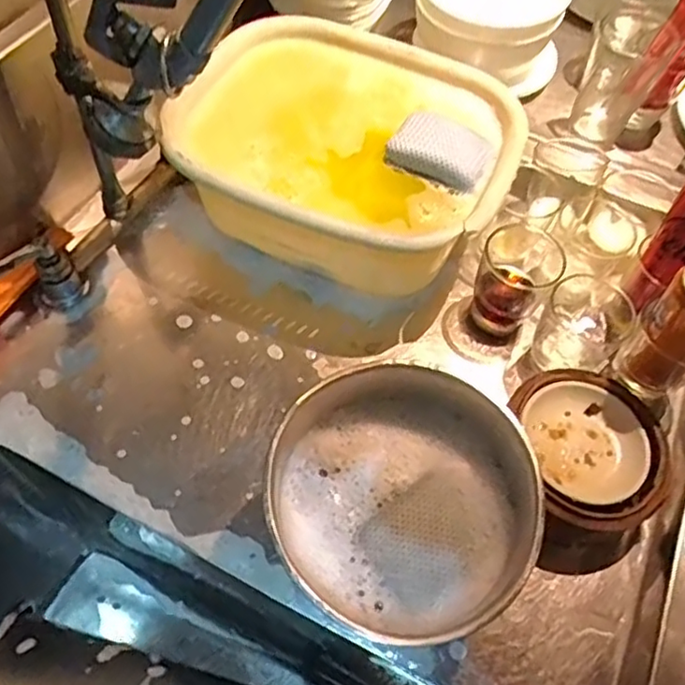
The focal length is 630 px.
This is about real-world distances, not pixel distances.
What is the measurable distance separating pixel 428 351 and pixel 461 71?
1.019ft

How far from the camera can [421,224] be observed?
0.592 m

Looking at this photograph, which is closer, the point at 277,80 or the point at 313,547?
the point at 313,547

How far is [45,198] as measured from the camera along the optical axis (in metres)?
0.675

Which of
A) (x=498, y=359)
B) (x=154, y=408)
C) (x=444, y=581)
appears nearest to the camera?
(x=444, y=581)

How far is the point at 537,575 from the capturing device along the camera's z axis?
533 millimetres

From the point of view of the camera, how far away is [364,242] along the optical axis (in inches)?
21.68

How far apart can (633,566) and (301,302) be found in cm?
39.7

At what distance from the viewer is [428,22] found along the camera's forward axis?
805mm

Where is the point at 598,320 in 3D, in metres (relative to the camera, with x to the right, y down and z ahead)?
(0.249, -0.021, 0.611)

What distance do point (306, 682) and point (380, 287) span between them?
0.518m

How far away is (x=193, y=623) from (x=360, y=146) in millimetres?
638

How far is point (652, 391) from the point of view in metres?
0.613

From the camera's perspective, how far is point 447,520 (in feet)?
1.568

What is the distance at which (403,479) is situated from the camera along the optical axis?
1.645 ft

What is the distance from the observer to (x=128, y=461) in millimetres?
562

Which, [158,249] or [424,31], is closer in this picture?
[158,249]

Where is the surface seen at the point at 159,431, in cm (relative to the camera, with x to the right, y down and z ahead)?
(-16.9, 8.2, 57.8)

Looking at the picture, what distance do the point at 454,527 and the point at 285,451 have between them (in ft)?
0.466

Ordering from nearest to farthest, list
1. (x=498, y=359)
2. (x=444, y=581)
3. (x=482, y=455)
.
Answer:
(x=444, y=581) < (x=482, y=455) < (x=498, y=359)

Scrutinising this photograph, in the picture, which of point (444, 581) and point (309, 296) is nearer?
point (444, 581)

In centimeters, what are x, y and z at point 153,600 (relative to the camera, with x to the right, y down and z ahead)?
(-25.1, 34.3, 83.3)

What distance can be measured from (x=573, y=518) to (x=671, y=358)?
0.578 ft
